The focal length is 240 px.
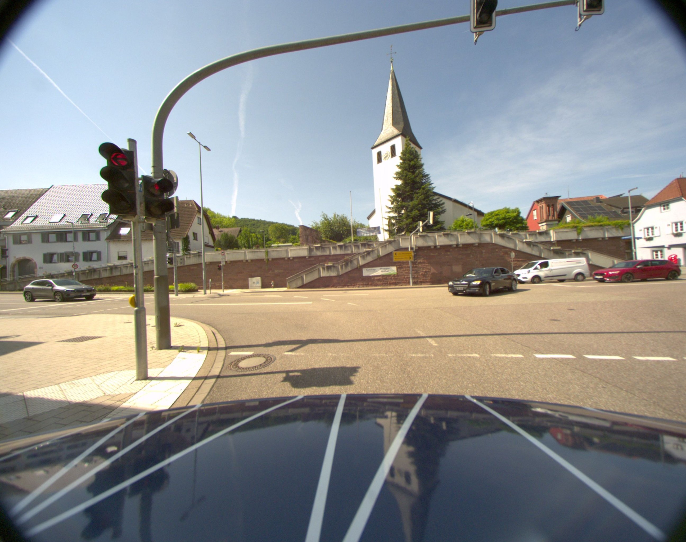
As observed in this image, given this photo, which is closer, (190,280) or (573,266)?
(573,266)

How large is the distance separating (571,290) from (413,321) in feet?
41.2

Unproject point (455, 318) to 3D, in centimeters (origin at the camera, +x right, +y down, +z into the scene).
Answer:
(363, 146, 786)

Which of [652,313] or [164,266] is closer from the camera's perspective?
[652,313]

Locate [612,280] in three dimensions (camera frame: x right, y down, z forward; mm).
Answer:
(17526, 413, 15773)

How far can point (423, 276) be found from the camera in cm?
2454

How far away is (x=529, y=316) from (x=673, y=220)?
37228mm

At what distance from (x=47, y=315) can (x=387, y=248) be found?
77.0ft

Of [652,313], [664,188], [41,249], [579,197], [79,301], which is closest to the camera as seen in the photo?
[652,313]

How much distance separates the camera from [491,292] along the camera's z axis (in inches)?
491

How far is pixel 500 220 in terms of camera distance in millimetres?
29640

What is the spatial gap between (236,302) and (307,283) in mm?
11240

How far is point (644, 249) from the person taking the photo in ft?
99.0

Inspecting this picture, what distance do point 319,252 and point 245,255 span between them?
28.9ft

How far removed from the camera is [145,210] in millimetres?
3145

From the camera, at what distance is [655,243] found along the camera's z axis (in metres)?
28.8

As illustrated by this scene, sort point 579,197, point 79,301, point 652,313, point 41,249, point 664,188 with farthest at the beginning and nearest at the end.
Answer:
point 579,197, point 41,249, point 664,188, point 79,301, point 652,313

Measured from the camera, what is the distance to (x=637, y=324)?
21.3 ft

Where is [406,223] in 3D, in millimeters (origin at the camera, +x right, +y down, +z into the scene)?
(7754, -6288, 30056)

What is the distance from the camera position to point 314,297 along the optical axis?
16.3 metres

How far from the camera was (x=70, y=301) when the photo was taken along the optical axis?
1787 cm

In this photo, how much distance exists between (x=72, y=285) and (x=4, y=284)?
23.7 meters
